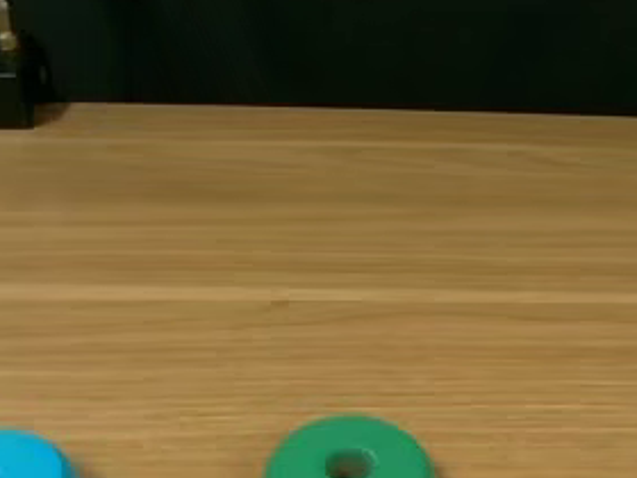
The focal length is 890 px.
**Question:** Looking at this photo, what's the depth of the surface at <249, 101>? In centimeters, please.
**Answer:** 73.5

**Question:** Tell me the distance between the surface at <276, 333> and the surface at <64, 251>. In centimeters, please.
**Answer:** 13.0

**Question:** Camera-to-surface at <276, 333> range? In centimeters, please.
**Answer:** 39.2

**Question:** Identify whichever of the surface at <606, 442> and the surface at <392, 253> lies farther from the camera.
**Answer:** surface at <392, 253>

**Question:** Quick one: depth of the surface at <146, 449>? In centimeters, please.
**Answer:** 32.9

